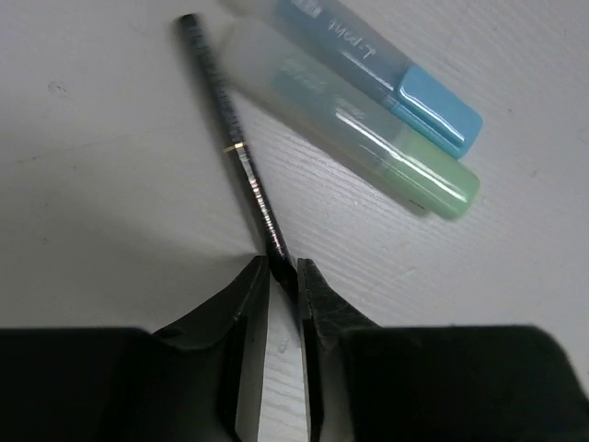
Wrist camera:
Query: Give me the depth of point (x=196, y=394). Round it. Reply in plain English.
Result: From the viewpoint of this photo, point (x=196, y=394) is 5 cm away.
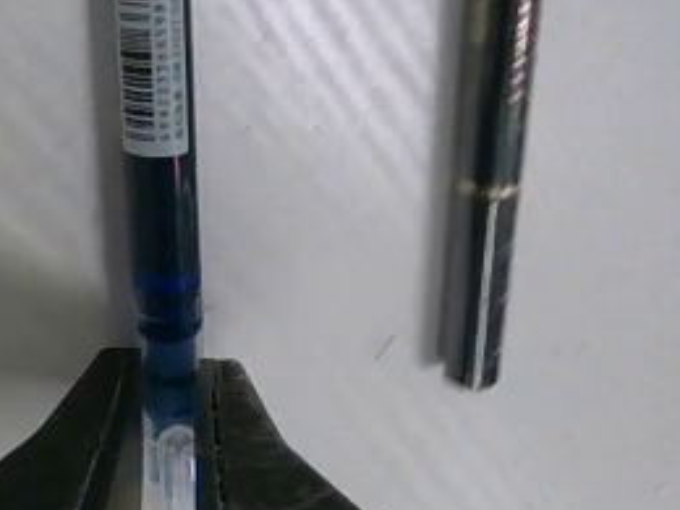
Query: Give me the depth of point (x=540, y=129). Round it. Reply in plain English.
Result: From the viewpoint of this photo, point (x=540, y=129) is 17 cm away.
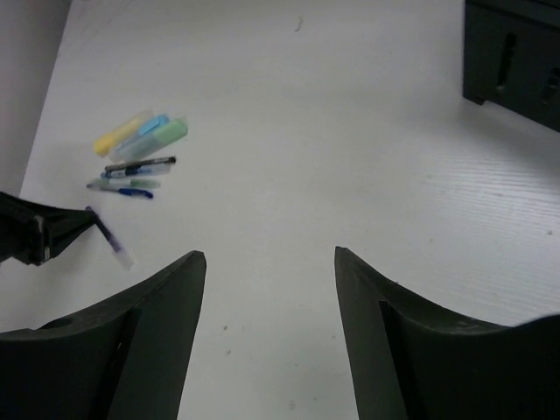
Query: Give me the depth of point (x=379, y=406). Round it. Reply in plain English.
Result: From the viewpoint of this photo, point (x=379, y=406) is 9 cm away.
